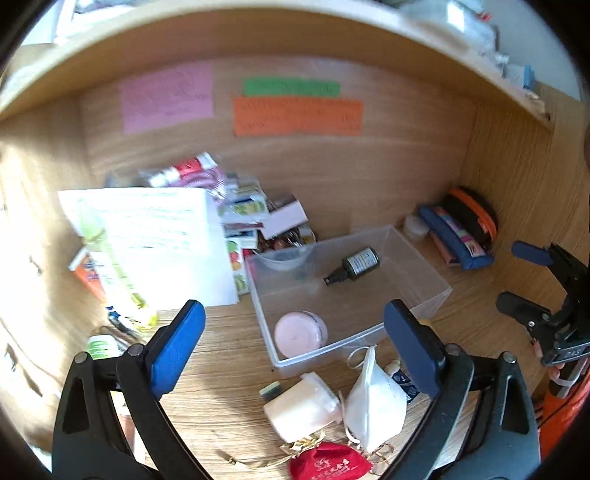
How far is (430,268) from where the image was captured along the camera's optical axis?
0.291 metres

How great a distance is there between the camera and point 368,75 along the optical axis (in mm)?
278

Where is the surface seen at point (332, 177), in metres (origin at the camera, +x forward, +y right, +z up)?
(0.389, 0.067, 0.108)

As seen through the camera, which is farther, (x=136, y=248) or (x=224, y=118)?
(x=224, y=118)

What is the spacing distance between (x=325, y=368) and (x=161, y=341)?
0.803 ft

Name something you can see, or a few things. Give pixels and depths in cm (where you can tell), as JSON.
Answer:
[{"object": "clear bin", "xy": [420, 261]}, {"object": "orange note", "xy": [298, 116], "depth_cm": 31.0}, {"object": "white paper sheet", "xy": [155, 244], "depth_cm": 20.5}]

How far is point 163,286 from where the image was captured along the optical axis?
0.949ft

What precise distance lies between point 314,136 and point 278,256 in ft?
0.646

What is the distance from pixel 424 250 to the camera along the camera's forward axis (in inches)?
17.38

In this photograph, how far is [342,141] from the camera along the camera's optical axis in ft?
1.147

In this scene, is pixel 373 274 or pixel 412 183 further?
pixel 412 183

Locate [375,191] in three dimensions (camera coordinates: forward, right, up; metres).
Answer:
(0.425, 0.160, 0.093)

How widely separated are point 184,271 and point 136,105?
26.1 centimetres

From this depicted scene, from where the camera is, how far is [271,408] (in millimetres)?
180

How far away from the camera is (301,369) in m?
0.236

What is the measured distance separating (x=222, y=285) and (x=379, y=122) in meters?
0.367

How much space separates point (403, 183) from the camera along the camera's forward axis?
42.6 centimetres

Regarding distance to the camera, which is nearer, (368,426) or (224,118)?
(368,426)
